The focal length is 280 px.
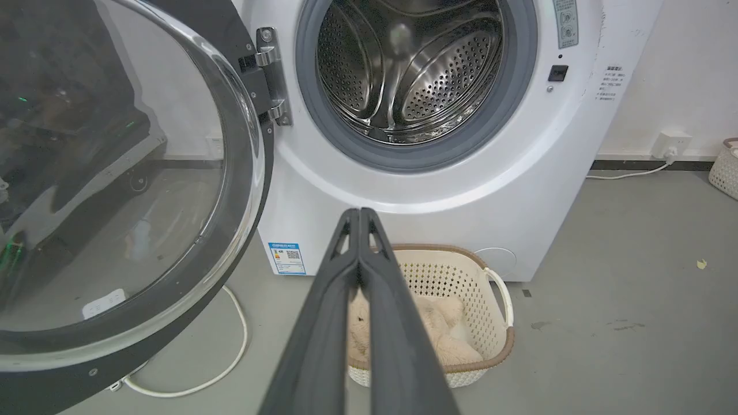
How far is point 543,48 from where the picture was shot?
1.224ft

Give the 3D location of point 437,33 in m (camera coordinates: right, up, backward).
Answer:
(0.166, 0.392, -0.653)

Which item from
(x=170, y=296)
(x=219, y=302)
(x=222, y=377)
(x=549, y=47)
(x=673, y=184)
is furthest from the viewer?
(x=673, y=184)

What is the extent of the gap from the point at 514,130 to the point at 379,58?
42.6 cm

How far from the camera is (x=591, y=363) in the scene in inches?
20.81

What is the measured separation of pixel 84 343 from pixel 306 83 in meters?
0.38

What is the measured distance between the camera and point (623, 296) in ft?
2.10

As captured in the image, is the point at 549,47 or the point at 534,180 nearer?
the point at 549,47

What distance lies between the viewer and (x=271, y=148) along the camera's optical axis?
427mm

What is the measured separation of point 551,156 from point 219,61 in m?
0.47

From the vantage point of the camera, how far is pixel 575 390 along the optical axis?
49.4 cm

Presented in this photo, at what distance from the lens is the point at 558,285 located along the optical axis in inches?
26.51

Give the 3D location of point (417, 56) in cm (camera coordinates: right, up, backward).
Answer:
(12.8, 36.0, -70.1)

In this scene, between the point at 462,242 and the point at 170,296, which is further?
the point at 462,242

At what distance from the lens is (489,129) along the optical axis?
0.45 m

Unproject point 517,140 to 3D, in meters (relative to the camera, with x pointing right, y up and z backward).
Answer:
(0.245, 0.096, -0.455)

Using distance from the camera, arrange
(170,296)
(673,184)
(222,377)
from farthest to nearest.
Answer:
(673,184), (222,377), (170,296)

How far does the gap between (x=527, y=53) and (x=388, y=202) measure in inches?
12.57

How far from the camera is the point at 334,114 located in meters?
0.46

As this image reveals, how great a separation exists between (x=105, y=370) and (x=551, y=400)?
0.67 m

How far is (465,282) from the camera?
22.92 inches

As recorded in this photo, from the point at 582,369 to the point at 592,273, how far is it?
0.27 meters

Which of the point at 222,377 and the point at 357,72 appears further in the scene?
the point at 357,72
